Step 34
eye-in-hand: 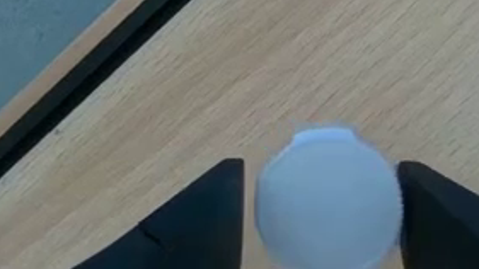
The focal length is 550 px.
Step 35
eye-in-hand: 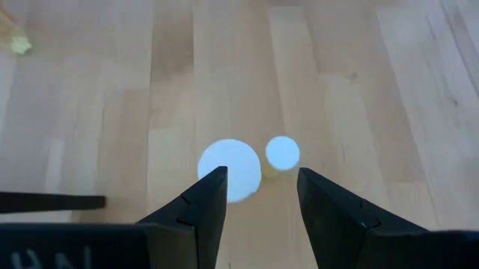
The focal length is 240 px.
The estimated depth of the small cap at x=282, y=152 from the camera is 184 mm.
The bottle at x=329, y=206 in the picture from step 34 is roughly 27 mm across.
